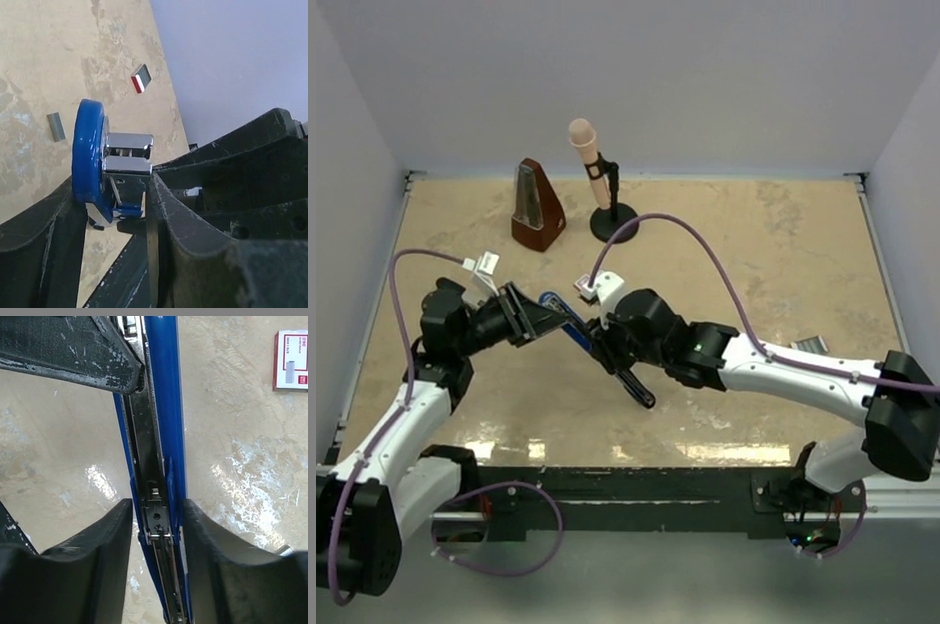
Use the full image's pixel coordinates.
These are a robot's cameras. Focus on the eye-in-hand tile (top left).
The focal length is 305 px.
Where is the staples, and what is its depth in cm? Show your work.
Position in the image: (57, 126)
Endpoints: (52, 114), (60, 141)
Span in the image = √((60 − 52)² + (141 − 114)²) = 28 px
Physical span ≈ 3.5 cm
Depth = focal length × physical span ÷ span in the image = 305 × 3.5 ÷ 28 = 38.1 cm
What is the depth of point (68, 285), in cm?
9.0
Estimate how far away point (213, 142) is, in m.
0.208
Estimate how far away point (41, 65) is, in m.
0.383
